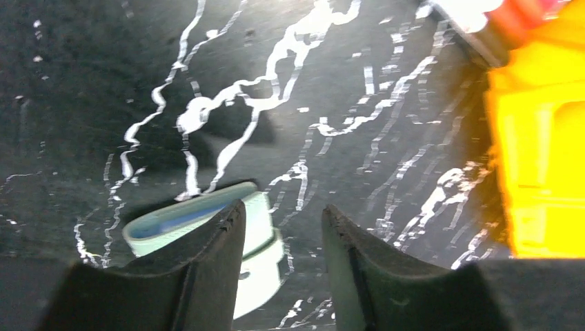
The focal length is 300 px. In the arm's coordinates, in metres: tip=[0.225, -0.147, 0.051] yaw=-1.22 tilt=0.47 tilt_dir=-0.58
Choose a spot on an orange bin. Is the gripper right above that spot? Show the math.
Orange bin: pixel (534, 96)
Where the gripper would land: (261, 167)
Error right in the image ≈ 0.144 m
Error up in the image ≈ 0.040 m
Image right, in the arm's axes = (cos(yaw), sin(yaw)) = (cos(-1.22), sin(-1.22)) = (0.344, -0.939)
Image up, in the arm's axes = (-sin(yaw), cos(yaw)) = (0.939, 0.344)
Move = error right × image right + error up × image up = 0.144 × (0.344, -0.939) + 0.040 × (0.939, 0.344) = (0.087, -0.121) m
Target = tip + move = (0.225, -0.147) + (0.087, -0.121) = (0.312, -0.268) m
Distance to move = √(0.087² + (-0.121)²) = 0.149 m
Lined up (within 0.02 m)? 0.149 ≥ 0.02, so no
